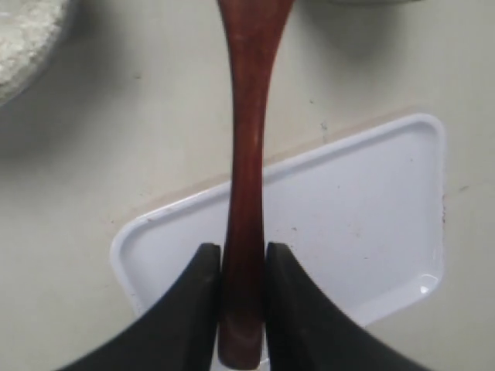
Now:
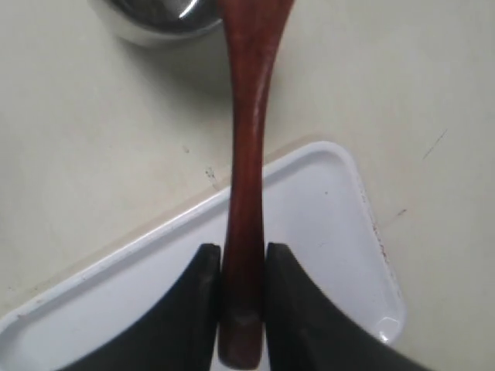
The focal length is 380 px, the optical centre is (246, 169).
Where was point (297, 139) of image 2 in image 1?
[402, 107]
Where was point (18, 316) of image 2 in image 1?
[148, 220]
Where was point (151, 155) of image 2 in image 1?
[282, 100]
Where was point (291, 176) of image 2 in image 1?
[389, 140]
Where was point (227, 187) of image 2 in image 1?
[333, 142]
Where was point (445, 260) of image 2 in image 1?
[486, 235]
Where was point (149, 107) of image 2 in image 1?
[293, 56]
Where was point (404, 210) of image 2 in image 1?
[468, 186]
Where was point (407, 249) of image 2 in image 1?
[460, 220]
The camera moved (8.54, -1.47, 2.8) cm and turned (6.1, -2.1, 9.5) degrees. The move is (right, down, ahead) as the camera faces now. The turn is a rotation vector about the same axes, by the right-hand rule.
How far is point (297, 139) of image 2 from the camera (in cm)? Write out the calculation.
Match in image 1: (402, 107)
Lens distortion: small
With the camera's turn undone = (402, 107) rotated by (-6.1, 2.1, -9.5) degrees = (407, 121)
Disparity in x = 407 - 297 = 110 px
Pixels from centre = 407 - 246 = 161 px
Depth = (focal length * move right - pixels from centre * move ahead) / disparity = (380 * 8.54 - 161 * 2.8) / 110 = (3245.2 - 450.8) / 110 = 2794.4 / 110 = 25.4 cm
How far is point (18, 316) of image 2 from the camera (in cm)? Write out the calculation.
Match in image 1: (148, 220)
Lens distortion: small
With the camera's turn undone = (148, 220) rotated by (-6.1, 2.1, -9.5) degrees = (174, 276)
Disparity in x = 174 - 18 = 156 px
Pixels from centre = 174 - 246 = -72 px
Depth = (focal length * move right - pixels from centre * move ahead) / disparity = (380 * 8.54 - (-72) * 2.8) / 156 = (3245.2 - (-201.6)) / 156 = 3446.8 / 156 = 22.1 cm
